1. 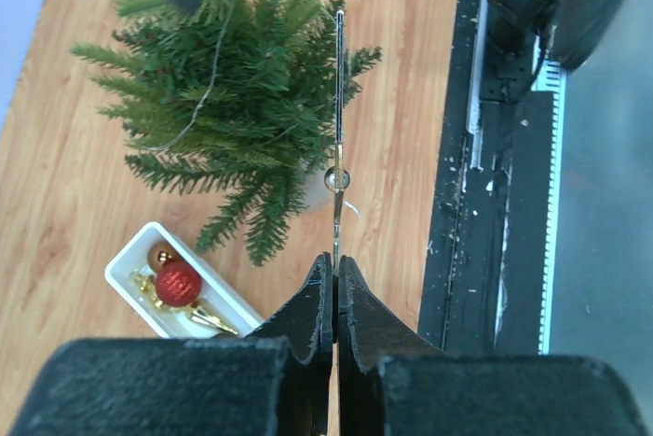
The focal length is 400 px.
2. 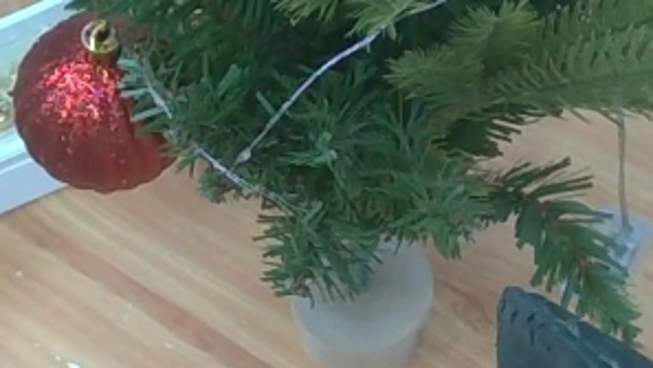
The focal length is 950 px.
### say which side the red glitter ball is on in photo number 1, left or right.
Left

